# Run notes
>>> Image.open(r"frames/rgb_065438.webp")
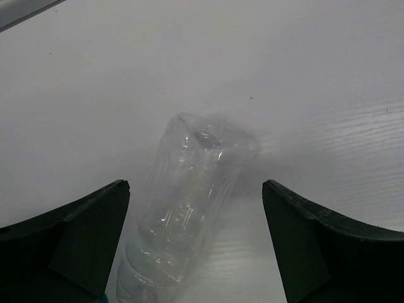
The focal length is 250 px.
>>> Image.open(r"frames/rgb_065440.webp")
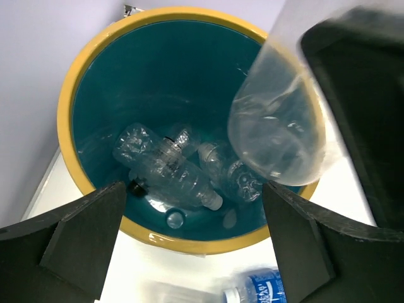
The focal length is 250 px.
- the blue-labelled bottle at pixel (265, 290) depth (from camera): 38.7 centimeters
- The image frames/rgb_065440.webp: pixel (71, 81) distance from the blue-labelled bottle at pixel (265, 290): 39.0 centimeters
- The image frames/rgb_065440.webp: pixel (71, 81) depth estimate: 20.3 centimeters
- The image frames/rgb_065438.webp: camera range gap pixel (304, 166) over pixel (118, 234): 6.6 centimeters
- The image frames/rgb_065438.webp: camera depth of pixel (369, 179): 18.6 centimeters
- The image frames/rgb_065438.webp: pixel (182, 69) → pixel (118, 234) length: 16.0 centimeters
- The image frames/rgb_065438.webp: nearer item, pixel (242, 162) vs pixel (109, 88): pixel (242, 162)
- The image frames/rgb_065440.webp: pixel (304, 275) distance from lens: 9.0 centimeters
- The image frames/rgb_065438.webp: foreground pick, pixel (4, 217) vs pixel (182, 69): pixel (182, 69)
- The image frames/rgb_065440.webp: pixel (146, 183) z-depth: 41.1 centimeters
